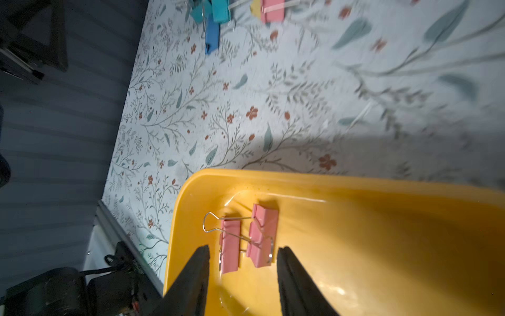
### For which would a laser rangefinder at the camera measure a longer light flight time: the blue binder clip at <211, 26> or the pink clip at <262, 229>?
the blue binder clip

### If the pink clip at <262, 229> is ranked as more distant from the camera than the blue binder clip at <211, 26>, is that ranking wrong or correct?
wrong

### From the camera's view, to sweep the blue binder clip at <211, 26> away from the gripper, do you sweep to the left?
yes

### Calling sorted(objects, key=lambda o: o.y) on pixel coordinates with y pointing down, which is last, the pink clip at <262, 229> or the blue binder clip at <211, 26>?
the pink clip

